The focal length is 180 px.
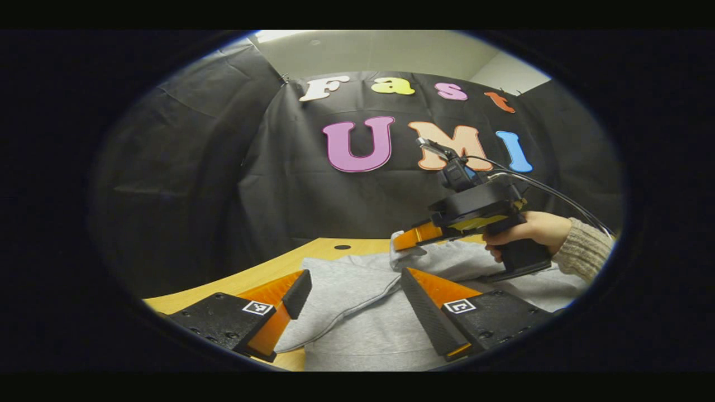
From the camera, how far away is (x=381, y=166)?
65.1 centimetres

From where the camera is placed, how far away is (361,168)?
25.91 inches

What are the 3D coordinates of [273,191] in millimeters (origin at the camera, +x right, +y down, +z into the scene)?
(-343, -59, 671)

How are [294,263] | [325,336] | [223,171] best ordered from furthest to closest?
1. [223,171]
2. [294,263]
3. [325,336]

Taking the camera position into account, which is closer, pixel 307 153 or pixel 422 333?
pixel 422 333

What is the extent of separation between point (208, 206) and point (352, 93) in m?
0.81

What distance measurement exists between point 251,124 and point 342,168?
0.49 meters

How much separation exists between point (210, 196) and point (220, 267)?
309mm

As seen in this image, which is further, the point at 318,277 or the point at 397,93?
the point at 397,93

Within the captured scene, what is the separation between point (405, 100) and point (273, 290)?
87.1 centimetres

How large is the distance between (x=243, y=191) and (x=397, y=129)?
692mm

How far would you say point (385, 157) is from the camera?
0.65 m

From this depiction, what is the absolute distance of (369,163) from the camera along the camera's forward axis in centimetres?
65.5

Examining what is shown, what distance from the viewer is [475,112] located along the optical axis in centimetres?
63.1

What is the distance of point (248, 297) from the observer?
3.12 inches

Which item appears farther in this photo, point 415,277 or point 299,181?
point 299,181

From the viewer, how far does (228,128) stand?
19.92 inches

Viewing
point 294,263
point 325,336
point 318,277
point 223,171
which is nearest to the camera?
point 325,336

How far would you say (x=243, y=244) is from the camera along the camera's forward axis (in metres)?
0.62

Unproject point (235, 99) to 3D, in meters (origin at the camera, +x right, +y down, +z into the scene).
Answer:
(-0.507, -0.495, 0.485)

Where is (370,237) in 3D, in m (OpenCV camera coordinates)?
(0.048, 0.143, 0.664)

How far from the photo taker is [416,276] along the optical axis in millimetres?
121

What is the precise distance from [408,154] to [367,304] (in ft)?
2.01
